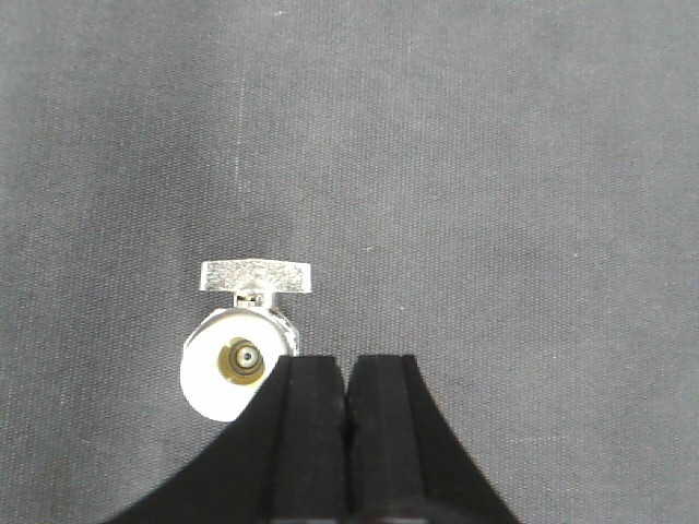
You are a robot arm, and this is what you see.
### What's the z-distance of the point at (470, 123) from the camera?
11.6 in.

### The point at (470, 123) is how far from the point at (68, 492)?
10.9 in.

### Guess how far the point at (150, 134) is from the lens.
11.2 in.

### What depth would a depth sensor at the camera report for the point at (695, 469)?
11.1 in.

### How far is the point at (589, 368) from where the picture was taken?
11.2 in.

### Is distance camera to the point at (68, 492) smaller than 22 in? Reply YES or NO.
YES.

